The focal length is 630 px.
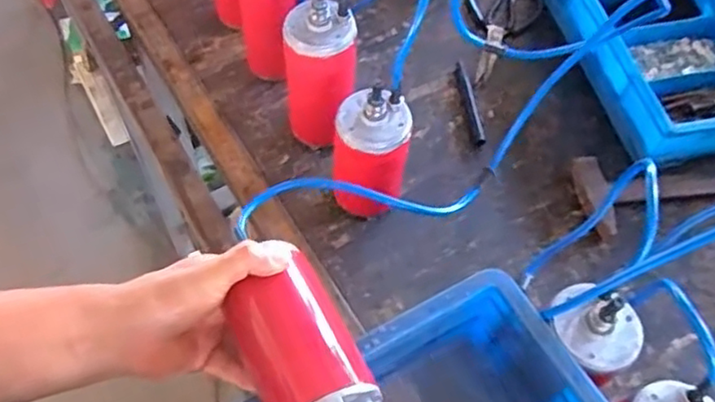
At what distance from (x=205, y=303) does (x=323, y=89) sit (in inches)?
12.45

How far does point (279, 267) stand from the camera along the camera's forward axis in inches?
17.76

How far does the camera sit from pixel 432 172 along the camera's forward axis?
0.761 metres

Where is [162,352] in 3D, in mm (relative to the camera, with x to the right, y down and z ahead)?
(-139, 108, 444)

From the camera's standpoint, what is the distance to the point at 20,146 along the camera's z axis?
5.610 ft

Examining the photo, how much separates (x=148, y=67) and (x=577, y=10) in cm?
62.9

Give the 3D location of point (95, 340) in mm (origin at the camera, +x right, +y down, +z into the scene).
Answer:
(-176, 94, 416)

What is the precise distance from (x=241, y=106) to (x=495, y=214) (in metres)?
0.341

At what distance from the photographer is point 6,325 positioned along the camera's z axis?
0.398 metres

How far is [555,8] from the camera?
85.7 centimetres

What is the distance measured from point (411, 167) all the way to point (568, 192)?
0.182m

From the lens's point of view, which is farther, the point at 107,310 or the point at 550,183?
the point at 550,183

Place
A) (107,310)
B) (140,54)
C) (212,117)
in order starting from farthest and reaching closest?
(140,54) > (212,117) > (107,310)

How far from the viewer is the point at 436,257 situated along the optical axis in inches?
27.97

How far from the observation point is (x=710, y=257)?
709 millimetres

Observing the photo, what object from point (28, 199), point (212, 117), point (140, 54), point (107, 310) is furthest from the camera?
point (28, 199)

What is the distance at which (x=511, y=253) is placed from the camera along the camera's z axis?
710mm

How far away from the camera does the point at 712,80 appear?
2.600 ft

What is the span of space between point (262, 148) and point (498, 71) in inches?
12.60

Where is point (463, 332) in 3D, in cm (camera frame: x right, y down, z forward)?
(9.8, 12.2, 59.7)

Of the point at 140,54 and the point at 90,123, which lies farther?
the point at 90,123

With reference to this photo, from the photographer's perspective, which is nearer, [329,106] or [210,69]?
[329,106]

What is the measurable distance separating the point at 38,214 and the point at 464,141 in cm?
128.1
